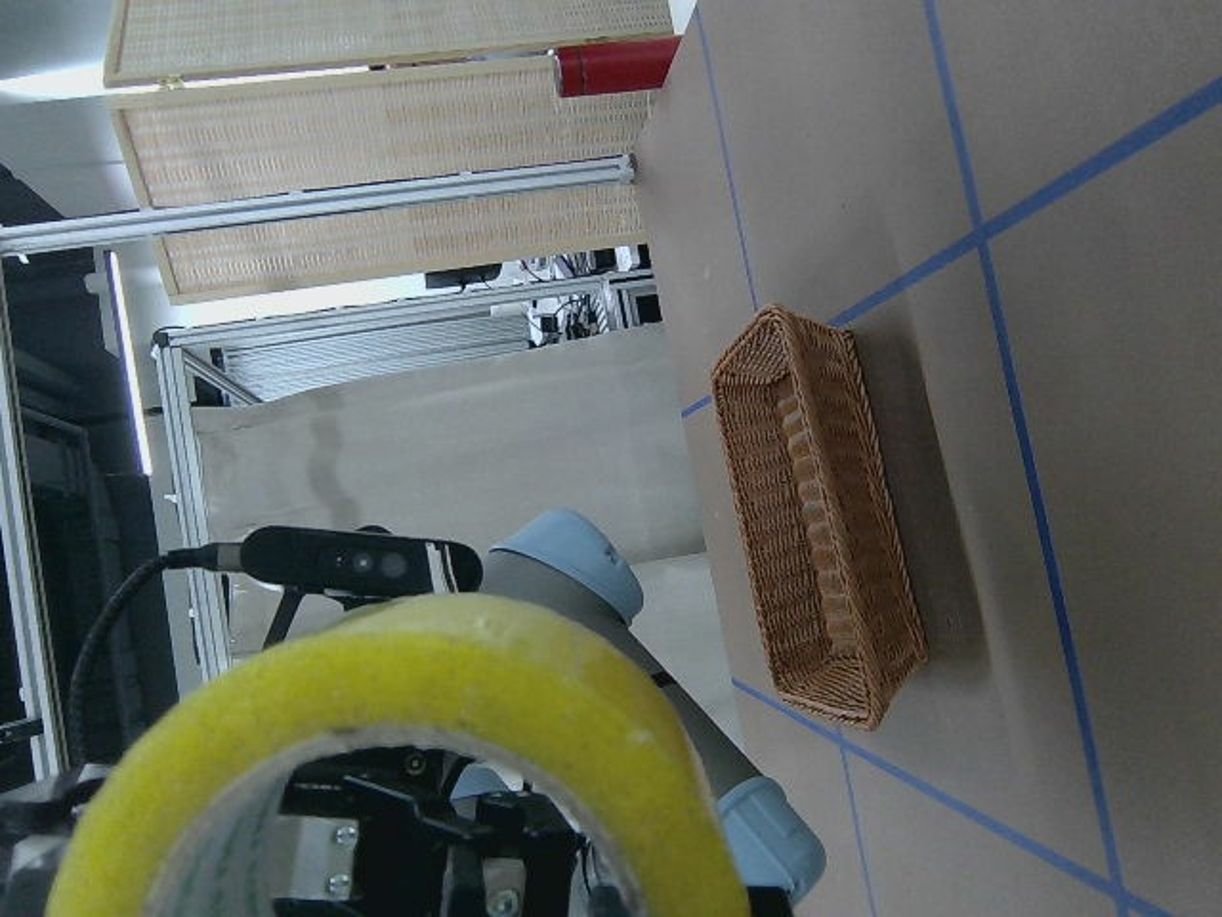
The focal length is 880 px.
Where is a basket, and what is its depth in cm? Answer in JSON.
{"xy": [837, 654], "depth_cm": 84.8}
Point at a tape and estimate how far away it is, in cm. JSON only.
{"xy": [485, 677], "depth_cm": 11.4}
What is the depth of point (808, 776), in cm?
104.0
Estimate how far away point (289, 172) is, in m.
1.724
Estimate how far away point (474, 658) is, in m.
0.115
